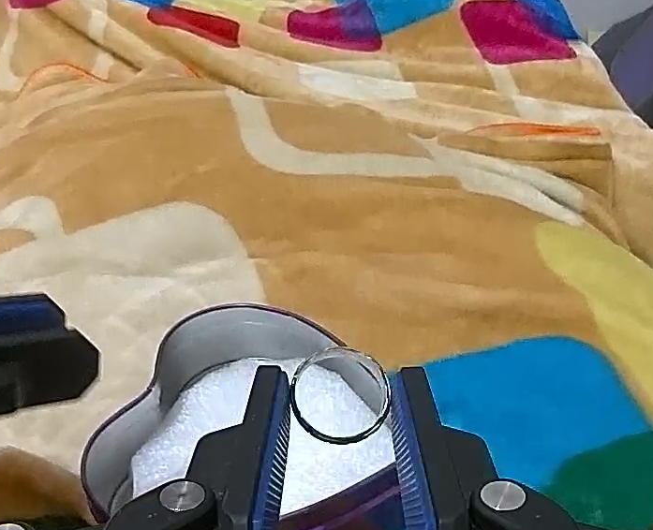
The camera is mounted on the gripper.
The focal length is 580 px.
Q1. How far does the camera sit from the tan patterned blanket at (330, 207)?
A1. The tan patterned blanket at (330, 207) sits about 29.3 centimetres away.

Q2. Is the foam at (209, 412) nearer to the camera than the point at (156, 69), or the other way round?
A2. The foam at (209, 412) is closer.

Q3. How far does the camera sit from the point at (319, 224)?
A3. 28.8 centimetres or so.

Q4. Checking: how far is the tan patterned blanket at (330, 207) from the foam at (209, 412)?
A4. That's roughly 13.5 centimetres.

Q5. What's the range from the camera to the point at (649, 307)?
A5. Maybe 23.0 centimetres.

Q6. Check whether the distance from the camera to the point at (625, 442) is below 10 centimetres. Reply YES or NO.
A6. NO

